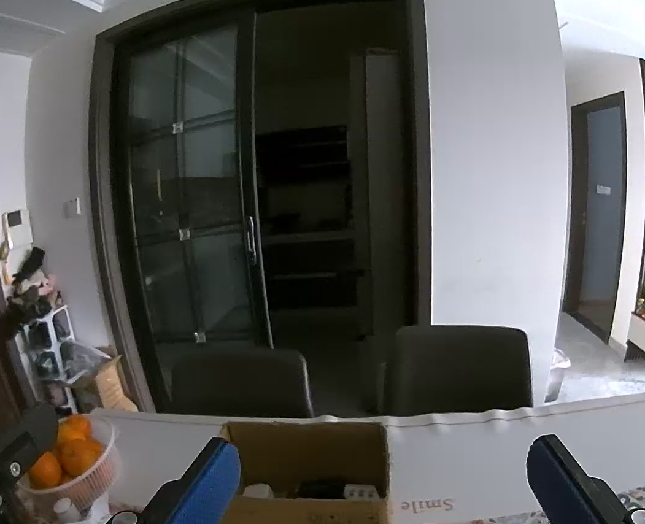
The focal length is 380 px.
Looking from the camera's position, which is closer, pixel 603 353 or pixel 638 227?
pixel 638 227

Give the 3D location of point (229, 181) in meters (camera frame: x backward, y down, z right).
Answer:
(-1.645, -0.367, -0.421)

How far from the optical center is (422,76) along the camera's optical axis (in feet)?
4.429

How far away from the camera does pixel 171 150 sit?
65.16 inches

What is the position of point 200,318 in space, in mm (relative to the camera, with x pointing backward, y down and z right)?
(-1799, 259, -607)

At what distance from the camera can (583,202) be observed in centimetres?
318.6

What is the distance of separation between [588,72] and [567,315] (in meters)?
2.434

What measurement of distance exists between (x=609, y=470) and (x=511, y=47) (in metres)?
1.554

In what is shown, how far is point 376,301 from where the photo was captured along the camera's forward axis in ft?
5.841

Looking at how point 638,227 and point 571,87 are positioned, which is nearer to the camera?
point 638,227

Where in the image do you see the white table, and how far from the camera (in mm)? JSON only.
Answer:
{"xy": [499, 453], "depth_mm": 561}

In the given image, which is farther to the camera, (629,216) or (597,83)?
(597,83)

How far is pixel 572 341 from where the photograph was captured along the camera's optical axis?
8.463ft

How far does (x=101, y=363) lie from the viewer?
1.652 m

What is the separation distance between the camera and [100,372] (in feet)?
5.320

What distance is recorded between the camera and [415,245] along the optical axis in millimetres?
1551

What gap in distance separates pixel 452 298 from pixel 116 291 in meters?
1.612

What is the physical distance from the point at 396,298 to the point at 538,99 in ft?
3.709
